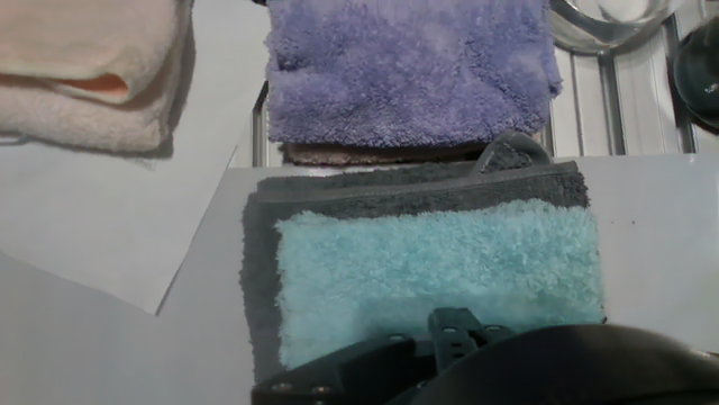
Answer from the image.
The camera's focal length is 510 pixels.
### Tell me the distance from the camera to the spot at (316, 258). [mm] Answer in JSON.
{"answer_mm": 230}

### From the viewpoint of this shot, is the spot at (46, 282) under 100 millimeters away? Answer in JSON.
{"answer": false}

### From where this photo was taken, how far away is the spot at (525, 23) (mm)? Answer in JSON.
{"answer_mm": 262}

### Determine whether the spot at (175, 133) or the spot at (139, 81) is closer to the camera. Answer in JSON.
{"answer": "spot at (139, 81)"}

